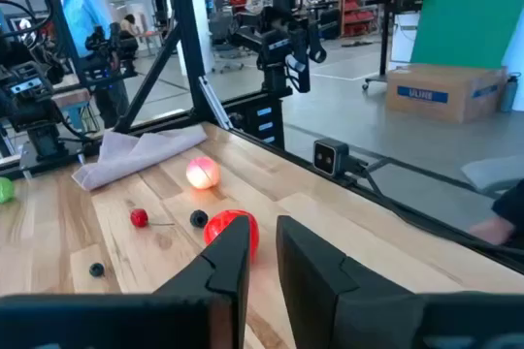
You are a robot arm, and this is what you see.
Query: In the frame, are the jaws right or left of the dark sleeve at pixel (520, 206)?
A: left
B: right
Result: A
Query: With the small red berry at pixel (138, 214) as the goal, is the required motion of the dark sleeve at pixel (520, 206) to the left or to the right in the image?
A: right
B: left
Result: B
